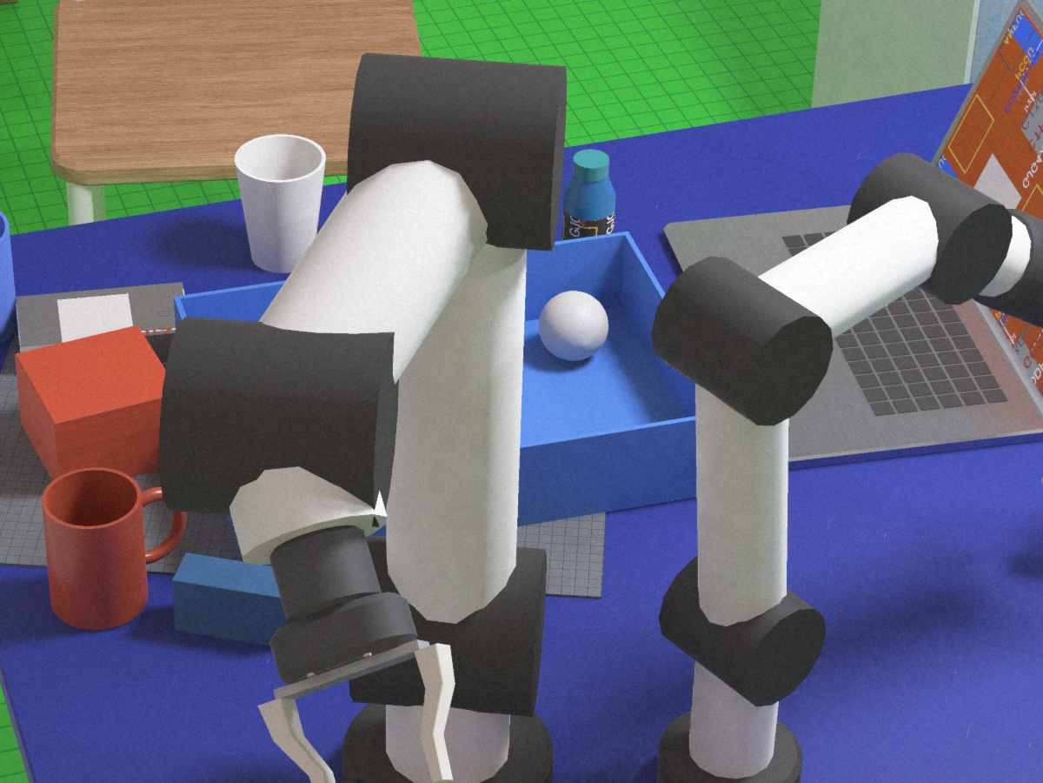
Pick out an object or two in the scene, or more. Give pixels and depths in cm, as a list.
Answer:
- block (227, 599): 207.6 cm
- box (93, 403): 220.4 cm

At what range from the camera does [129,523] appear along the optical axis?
2061mm

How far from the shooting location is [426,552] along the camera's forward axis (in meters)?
1.819

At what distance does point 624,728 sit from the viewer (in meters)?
2.032

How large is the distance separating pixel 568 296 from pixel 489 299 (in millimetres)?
635

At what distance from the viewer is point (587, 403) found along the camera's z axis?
233.1cm

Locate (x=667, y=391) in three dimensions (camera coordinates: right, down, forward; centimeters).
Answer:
(11.7, 0.0, 234.6)

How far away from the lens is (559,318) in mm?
2343

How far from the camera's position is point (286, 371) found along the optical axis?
5.180 feet

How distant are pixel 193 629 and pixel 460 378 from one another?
44.4 centimetres

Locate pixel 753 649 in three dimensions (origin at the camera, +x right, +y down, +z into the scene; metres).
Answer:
(0.147, 0.164, 1.850)

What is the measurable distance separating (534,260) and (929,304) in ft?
1.111

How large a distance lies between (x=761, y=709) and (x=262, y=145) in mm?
792

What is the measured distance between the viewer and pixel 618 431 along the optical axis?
2.181 meters

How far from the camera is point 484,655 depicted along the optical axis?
6.055ft

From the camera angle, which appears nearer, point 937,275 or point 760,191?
point 937,275

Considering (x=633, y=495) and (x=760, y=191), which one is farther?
(x=760, y=191)

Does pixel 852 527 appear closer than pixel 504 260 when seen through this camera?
No
